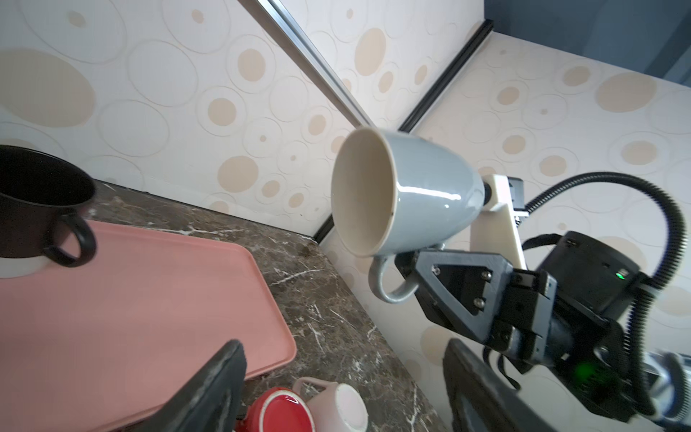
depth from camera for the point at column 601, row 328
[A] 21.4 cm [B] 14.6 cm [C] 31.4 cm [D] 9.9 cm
A
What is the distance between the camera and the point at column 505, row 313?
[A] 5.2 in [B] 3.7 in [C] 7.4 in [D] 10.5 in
C
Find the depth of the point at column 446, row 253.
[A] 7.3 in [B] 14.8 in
A
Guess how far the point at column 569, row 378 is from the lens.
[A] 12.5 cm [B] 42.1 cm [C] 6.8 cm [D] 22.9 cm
D
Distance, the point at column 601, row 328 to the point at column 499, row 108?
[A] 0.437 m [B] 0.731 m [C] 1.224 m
B
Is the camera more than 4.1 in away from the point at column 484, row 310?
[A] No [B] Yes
B
